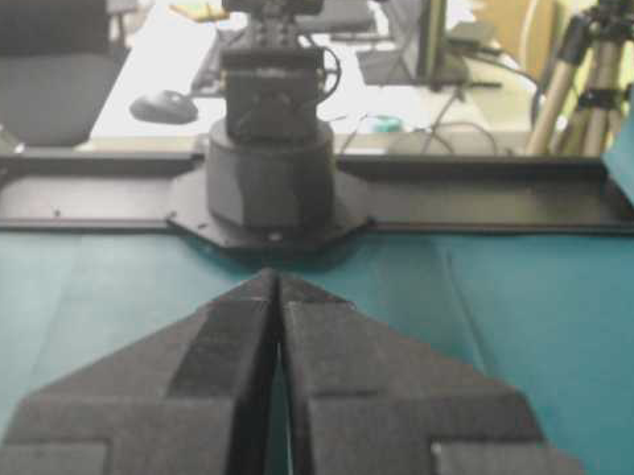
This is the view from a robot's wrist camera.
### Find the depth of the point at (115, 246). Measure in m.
0.698 meters or so.

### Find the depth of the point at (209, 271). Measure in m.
0.663 meters or so.

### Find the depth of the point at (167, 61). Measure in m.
1.443 meters or so.

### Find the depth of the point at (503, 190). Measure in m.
0.815 meters or so.

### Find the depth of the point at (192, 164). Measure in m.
0.837 meters or so.

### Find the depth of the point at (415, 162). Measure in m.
0.834 meters or so.

